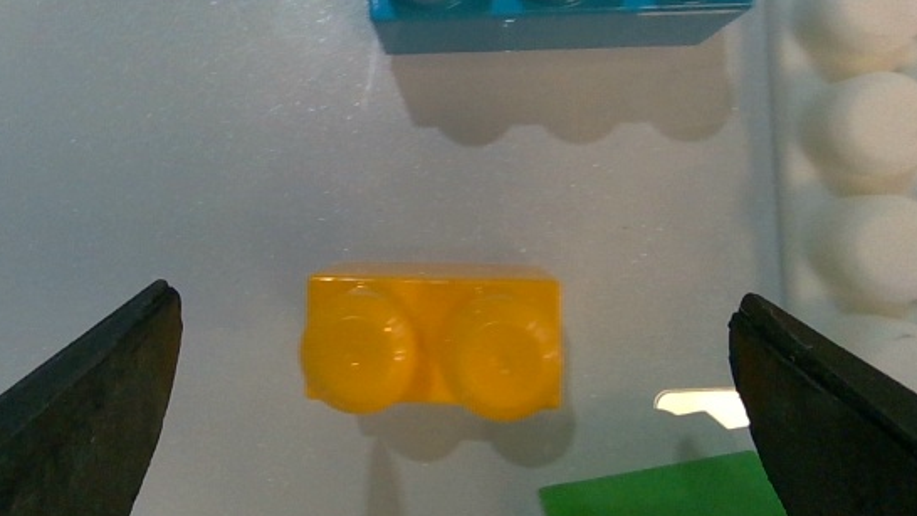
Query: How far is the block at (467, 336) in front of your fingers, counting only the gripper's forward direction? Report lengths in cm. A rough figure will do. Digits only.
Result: 3
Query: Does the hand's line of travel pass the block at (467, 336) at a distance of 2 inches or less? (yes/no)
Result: yes
